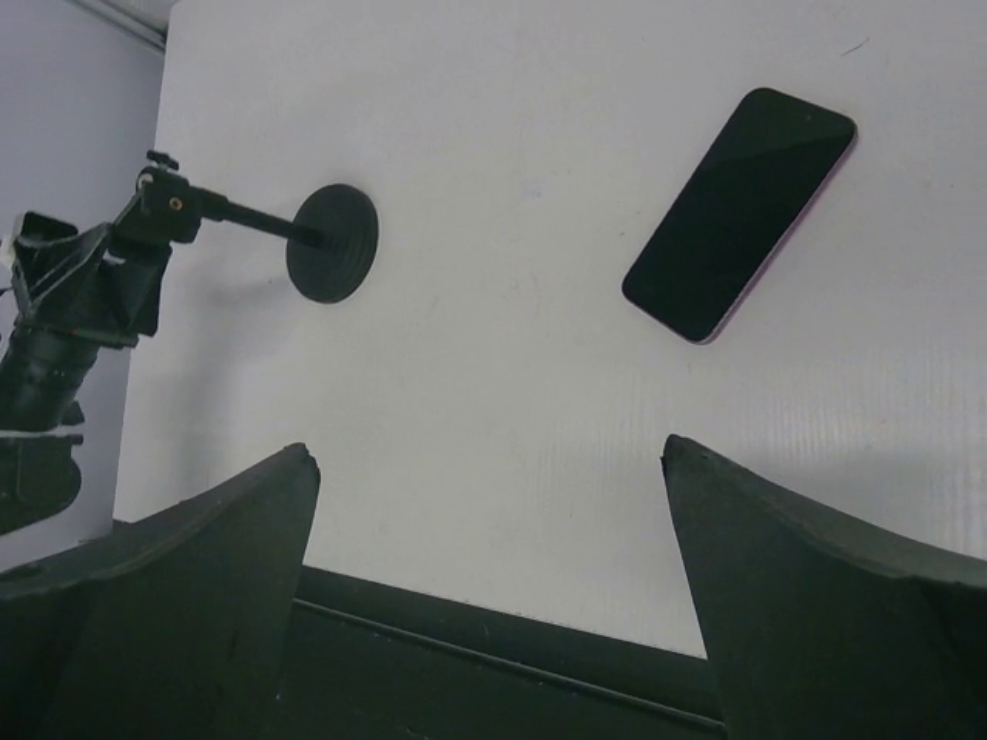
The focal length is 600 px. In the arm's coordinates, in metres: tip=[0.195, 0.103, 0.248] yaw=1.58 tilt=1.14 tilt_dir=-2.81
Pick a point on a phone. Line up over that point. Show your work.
Phone: pixel (776, 153)
Where the gripper would land: (728, 463)
Offset right in the image ≈ 0.040 m
Offset up in the image ≈ 0.175 m
Image right, in the arm's axes = (cos(yaw), sin(yaw)) = (cos(1.58), sin(1.58)) = (-0.009, 1.000)
Image up, in the arm's axes = (-sin(yaw), cos(yaw)) = (-1.000, -0.009)
Move = offset right × image right + offset up × image up = 0.040 × (-0.009, 1.000) + 0.175 × (-1.000, -0.009) = (-0.175, 0.038) m
New position = tip + move = (0.195, 0.103) + (-0.175, 0.038) = (0.020, 0.141) m
Length of the move = √((-0.175)² + 0.038²) = 0.179 m
Lined up before the move (within 0.02 m)? 0.179 ≥ 0.02, so no
